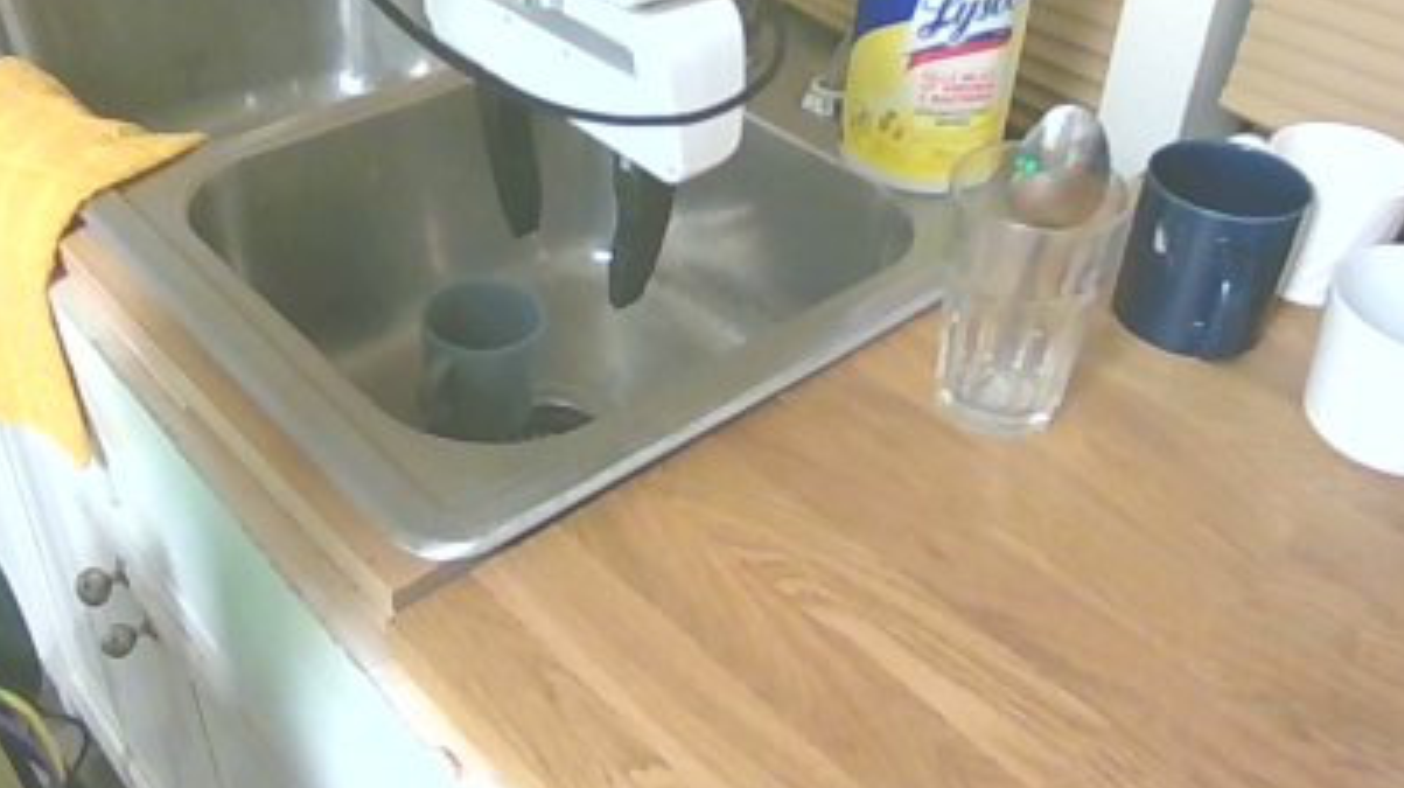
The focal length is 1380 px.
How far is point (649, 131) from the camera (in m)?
0.57
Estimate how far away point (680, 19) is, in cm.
54.4
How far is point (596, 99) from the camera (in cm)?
59.7
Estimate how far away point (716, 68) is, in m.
0.56
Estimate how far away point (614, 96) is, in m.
0.59
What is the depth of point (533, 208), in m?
0.72
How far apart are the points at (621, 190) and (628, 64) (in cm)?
6.9
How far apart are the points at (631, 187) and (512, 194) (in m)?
0.11
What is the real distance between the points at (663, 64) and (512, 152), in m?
0.17
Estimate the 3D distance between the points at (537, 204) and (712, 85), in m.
0.18
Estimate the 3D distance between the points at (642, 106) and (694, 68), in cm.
3.3
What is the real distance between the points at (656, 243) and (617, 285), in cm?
2.7
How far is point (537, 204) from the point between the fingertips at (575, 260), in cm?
4.2
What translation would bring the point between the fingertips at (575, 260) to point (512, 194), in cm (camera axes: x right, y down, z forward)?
-3.2, -3.5, 0.7
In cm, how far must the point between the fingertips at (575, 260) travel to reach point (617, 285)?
5.1
